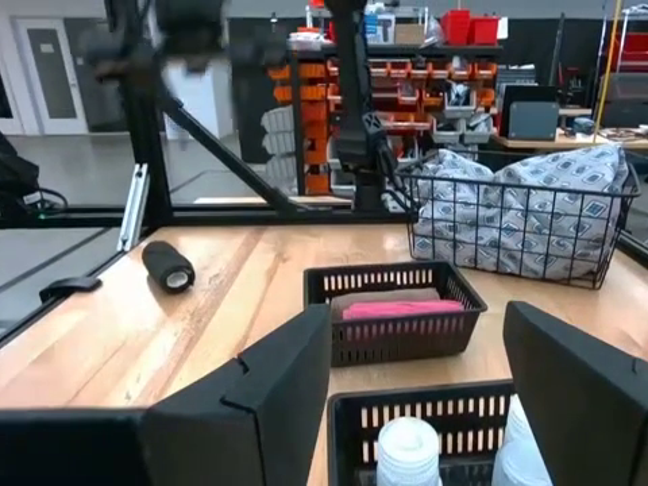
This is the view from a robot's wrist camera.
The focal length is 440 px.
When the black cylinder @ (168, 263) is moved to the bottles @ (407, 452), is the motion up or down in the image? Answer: Down
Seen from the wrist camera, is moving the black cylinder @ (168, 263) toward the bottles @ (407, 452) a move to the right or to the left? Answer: Right
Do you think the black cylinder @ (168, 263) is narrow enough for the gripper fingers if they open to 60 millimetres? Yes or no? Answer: Yes
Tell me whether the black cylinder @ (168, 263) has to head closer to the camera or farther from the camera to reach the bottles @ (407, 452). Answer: Closer
